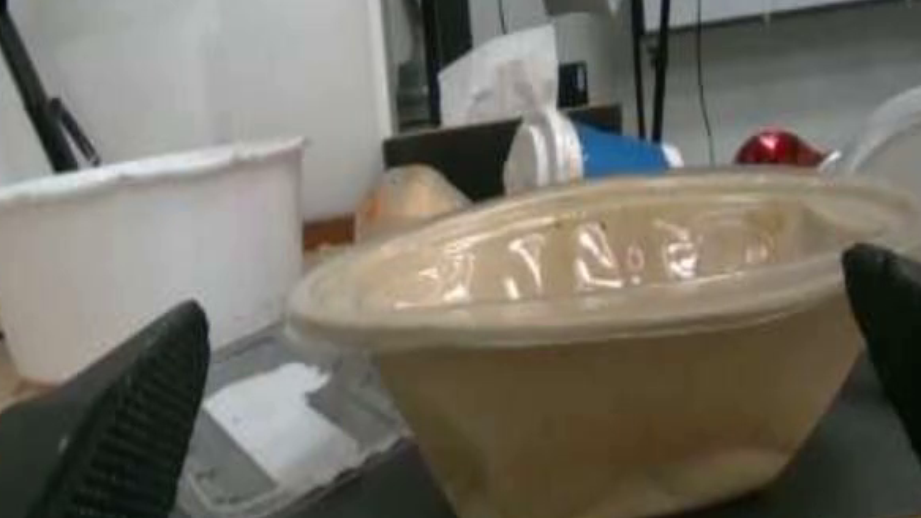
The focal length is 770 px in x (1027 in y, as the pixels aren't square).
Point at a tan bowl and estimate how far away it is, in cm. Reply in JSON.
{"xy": [615, 349], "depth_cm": 19.7}
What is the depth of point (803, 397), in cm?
22.2
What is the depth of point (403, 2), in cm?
280.2
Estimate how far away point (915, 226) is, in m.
0.243
